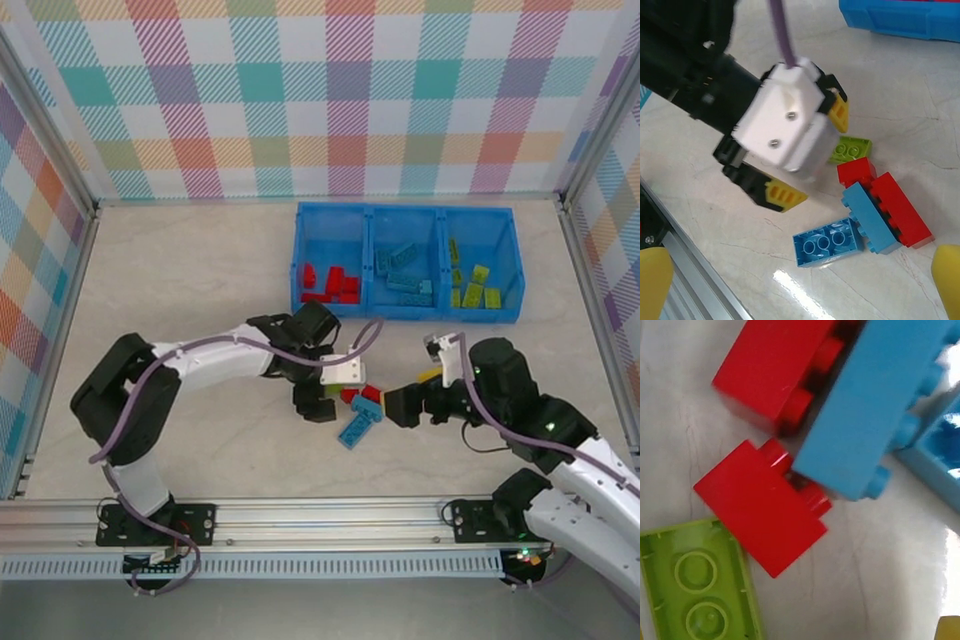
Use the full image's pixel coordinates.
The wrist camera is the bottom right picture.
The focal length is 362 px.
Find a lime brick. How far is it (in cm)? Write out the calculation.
Position in the image: (703, 632)
Opposite edges: (656, 636), (759, 612)
Size in pixels = √((759 - 656)² + (636 - 612)²) = 106 px
Physical size ≈ 3.2 cm
Depth = focal length · physical size / size in pixels = 362 · 3.2 / 106 = 10.9 cm
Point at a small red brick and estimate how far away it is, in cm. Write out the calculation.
Position in the image: (761, 507)
Opposite edges: (727, 456), (808, 548)
Size in pixels = √((808 - 727)² + (548 - 456)²) = 123 px
Physical size ≈ 3.1 cm
Depth = focal length · physical size / size in pixels = 362 · 3.1 / 123 = 9.1 cm
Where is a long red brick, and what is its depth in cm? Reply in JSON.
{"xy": [791, 356], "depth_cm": 9.0}
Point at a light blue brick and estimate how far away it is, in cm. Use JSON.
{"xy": [883, 379], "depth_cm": 9.0}
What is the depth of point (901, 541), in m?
0.122
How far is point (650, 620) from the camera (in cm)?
12.3
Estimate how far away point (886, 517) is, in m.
0.122
